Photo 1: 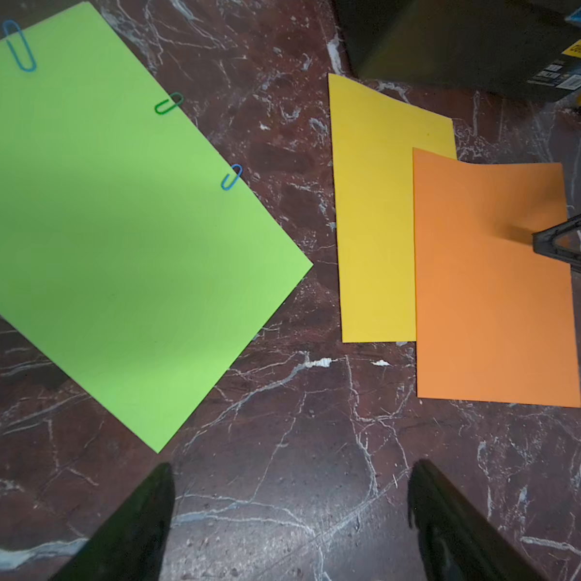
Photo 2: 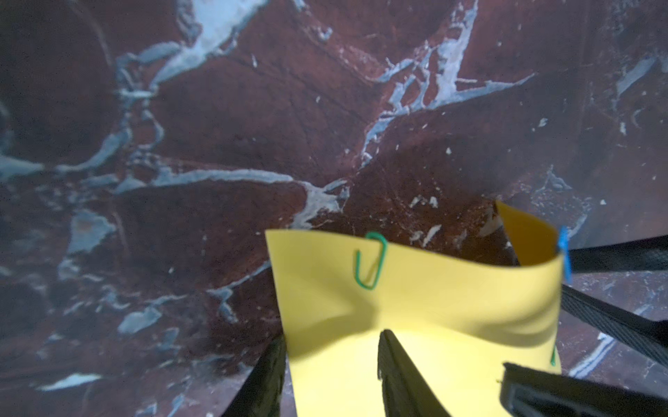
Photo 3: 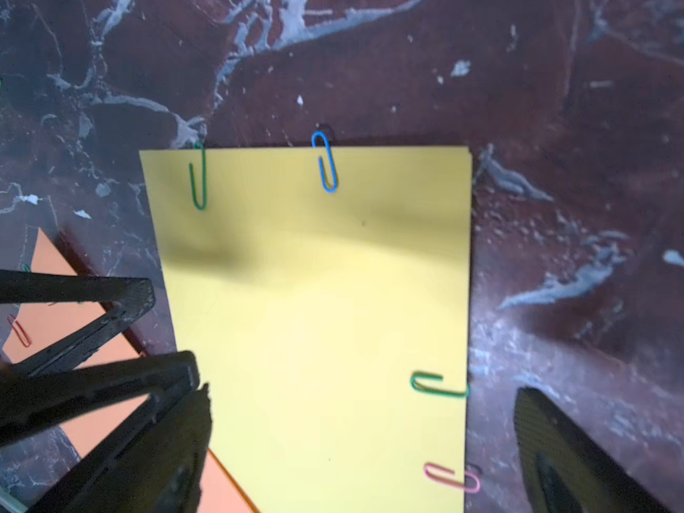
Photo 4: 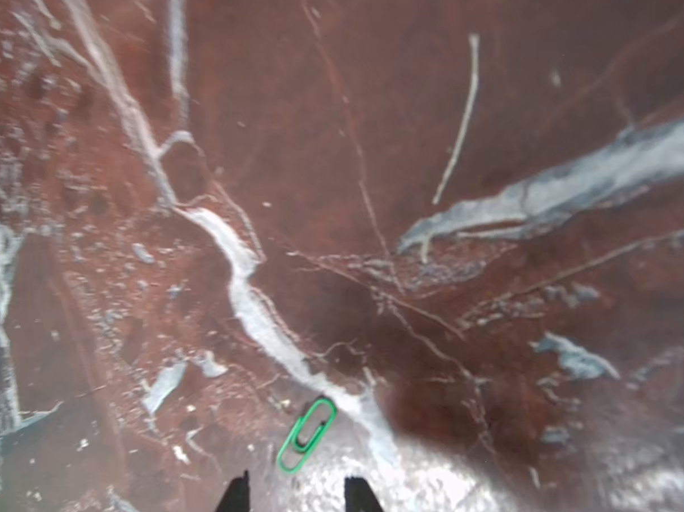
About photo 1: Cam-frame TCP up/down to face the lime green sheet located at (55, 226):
Up.
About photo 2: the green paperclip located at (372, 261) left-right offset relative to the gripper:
Right by 16 mm.
